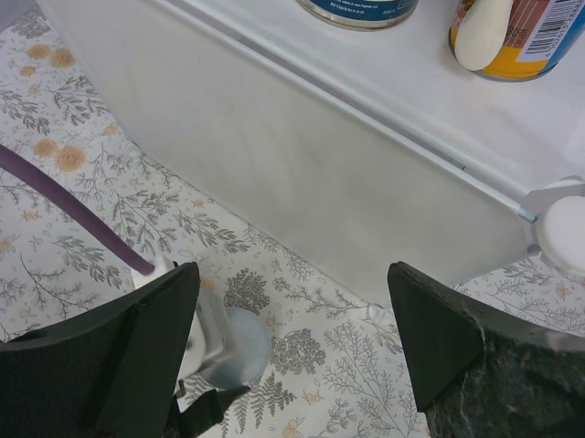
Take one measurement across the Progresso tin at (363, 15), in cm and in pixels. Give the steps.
True size ≈ 5.7 cm
Endpoints: (314, 15), (409, 15)
Size in the image = 409 - 314 = 95 px
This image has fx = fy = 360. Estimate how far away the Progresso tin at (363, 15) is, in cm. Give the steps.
Distance from the camera = focal length × true size / size in the image = 360 × 5.7 / 95 = 21.6 cm
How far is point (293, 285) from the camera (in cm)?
45.2
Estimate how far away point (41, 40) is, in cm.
55.6
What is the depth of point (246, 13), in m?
0.197
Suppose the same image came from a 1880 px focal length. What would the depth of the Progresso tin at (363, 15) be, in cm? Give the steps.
Distance from the camera = focal length × true size / size in the image = 1880 × 5.7 / 95 = 112.8 cm
